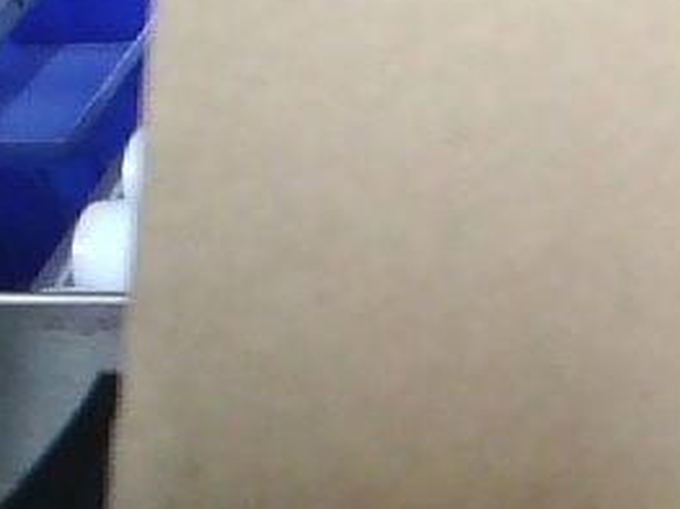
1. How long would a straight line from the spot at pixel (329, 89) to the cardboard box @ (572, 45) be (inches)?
0.6 in
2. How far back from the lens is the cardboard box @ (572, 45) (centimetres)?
7.8 cm
